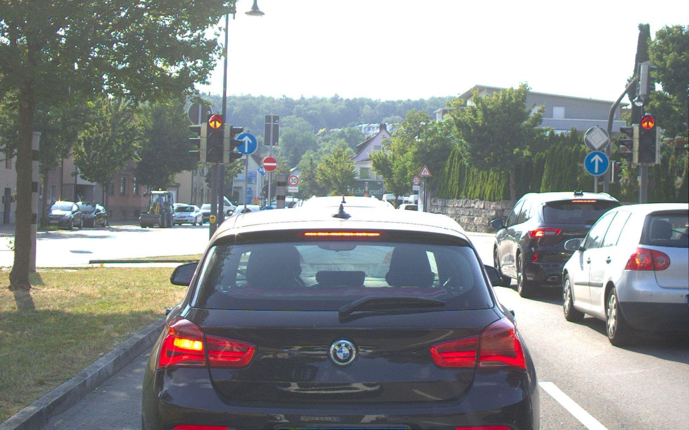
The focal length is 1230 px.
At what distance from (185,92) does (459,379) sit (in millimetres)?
12506

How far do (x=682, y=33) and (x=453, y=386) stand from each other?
2077 inches

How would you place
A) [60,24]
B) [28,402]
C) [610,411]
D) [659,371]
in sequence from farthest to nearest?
[60,24] → [659,371] → [610,411] → [28,402]

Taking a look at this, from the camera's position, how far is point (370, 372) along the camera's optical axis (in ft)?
16.0

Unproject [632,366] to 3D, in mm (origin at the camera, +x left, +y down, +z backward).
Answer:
(-2636, 1408, -11182)

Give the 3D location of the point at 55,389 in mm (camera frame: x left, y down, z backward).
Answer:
(2049, 1274, -8791)

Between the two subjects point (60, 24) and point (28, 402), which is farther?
point (60, 24)

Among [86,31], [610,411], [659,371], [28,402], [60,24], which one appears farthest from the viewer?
[86,31]

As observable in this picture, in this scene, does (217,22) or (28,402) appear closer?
(28,402)

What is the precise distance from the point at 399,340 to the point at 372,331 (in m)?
0.11

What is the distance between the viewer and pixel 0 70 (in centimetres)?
1584

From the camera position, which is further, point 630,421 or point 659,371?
point 659,371

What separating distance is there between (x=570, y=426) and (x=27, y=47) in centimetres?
1086

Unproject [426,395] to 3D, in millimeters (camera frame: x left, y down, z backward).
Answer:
(-335, 728, -4861)

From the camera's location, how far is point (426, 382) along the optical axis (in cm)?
491

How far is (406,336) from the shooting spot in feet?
16.2

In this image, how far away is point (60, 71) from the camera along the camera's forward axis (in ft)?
51.4

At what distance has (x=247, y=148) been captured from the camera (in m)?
32.4

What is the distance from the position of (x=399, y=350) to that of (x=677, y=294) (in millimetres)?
7595

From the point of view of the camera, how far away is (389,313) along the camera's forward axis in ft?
16.3

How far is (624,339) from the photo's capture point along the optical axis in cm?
1240

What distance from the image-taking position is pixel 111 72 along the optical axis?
52.3 ft

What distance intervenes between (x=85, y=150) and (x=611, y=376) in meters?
70.5
